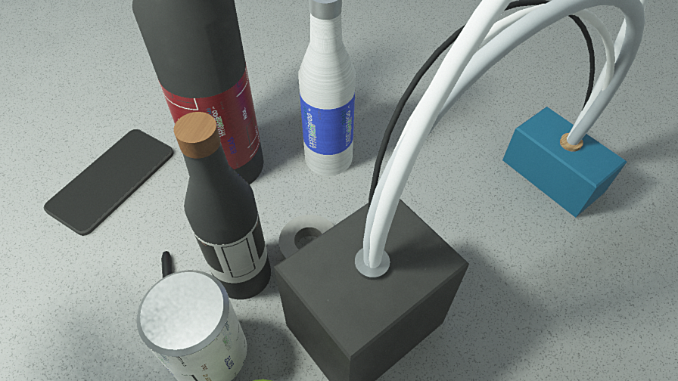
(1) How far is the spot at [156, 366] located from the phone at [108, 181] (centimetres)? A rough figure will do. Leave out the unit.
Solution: 24
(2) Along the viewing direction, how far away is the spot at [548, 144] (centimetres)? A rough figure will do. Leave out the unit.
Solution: 58
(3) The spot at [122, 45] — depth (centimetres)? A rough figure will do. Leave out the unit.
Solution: 77
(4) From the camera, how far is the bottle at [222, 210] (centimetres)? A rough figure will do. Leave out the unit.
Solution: 41
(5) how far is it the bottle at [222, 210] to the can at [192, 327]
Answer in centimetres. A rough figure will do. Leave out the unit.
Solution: 9
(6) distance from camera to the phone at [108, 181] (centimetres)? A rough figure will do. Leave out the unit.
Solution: 61
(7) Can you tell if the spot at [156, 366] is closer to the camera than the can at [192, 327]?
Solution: No.
